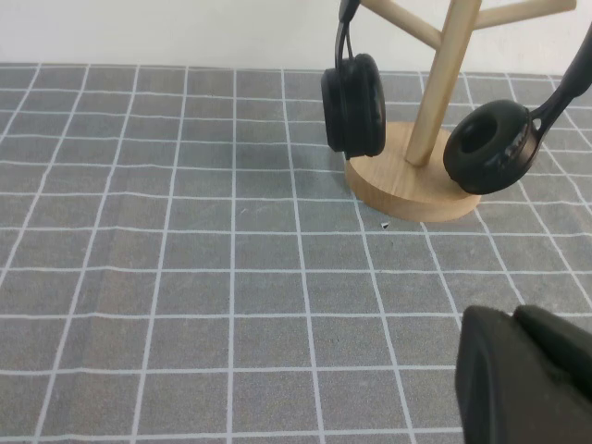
Estimate the distance between the camera and the headphones at pixel (356, 104). Roughly is fine. Write numbers in words.
Answer:
thirty-seven centimetres
How much distance separates the camera from the stand at pixel (398, 180)? Roughly is fine. Write numbers in words.
Answer:
forty-four centimetres
Between pixel (513, 298) and pixel (293, 188), how much farther out is the latter? Roughly is fine. Write numbers in words.
Answer:
seven centimetres
